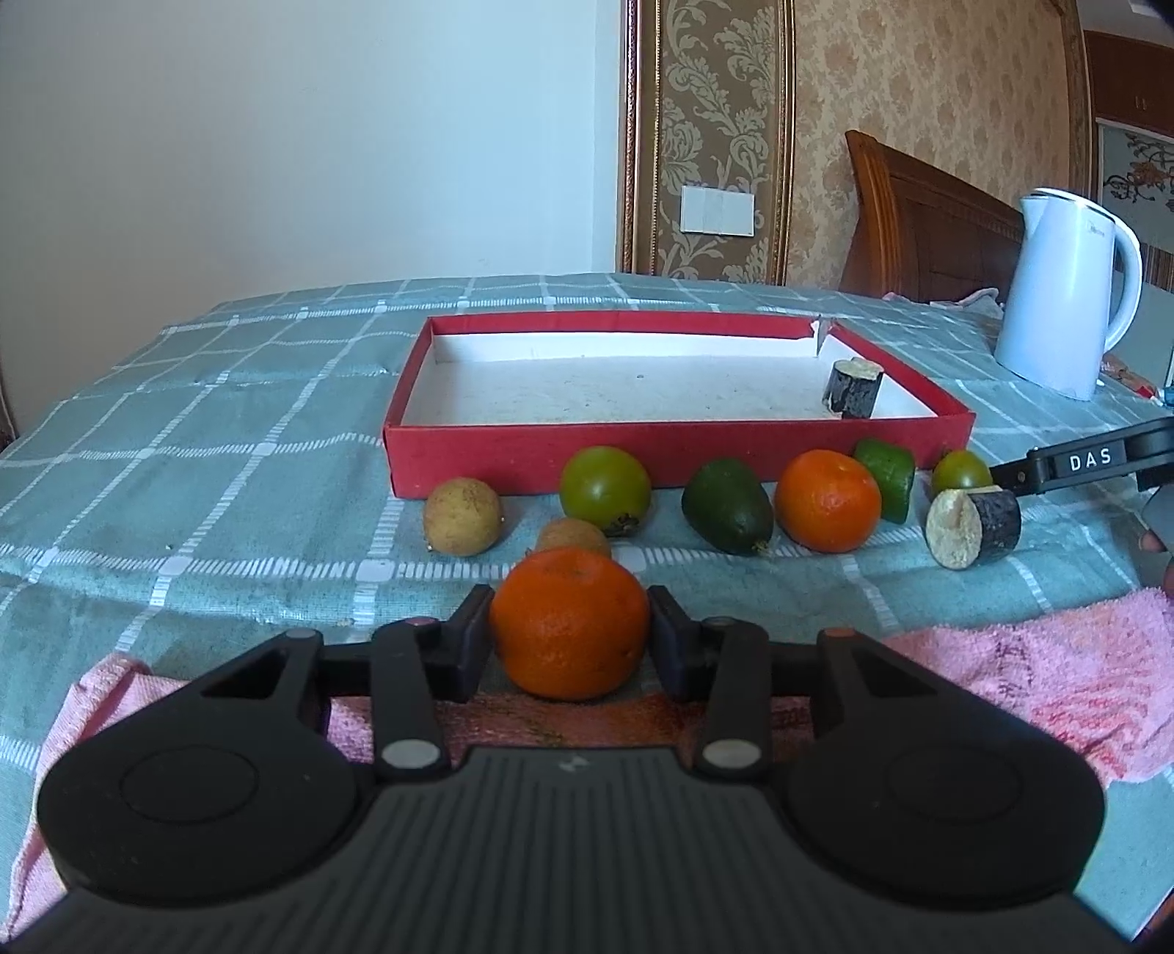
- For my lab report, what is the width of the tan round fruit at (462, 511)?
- 2.8 centimeters.
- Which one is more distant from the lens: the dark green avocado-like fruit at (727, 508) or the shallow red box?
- The shallow red box.
